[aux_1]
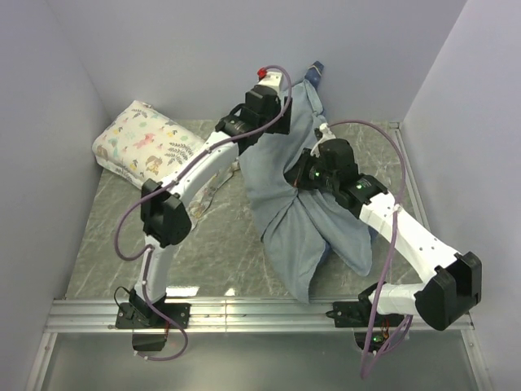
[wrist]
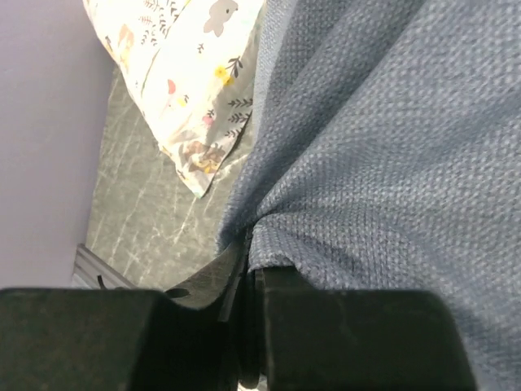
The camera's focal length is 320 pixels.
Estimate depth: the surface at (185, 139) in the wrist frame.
44.8 centimeters

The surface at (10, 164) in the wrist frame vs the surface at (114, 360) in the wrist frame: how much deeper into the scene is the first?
57.1 centimeters

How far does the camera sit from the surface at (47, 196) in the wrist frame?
66.1 centimeters

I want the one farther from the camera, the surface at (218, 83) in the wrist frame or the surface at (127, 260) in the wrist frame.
the surface at (127, 260) in the wrist frame

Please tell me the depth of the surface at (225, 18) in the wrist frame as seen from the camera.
36.3 centimeters

